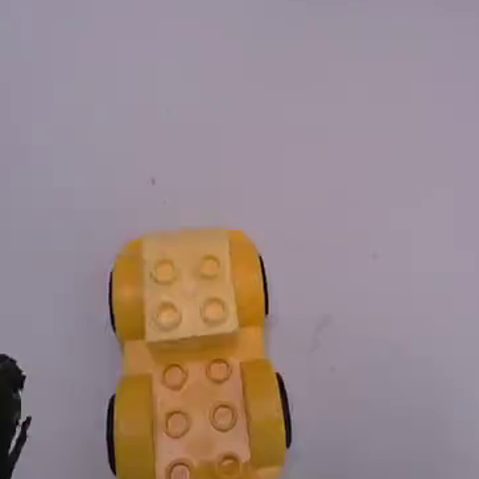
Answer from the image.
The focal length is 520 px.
the toy car at pixel (x=198, y=424) distance to camera	7.0 in
the toy car at pixel (x=198, y=424) offset from gripper (L/R)	left by 0.9 in
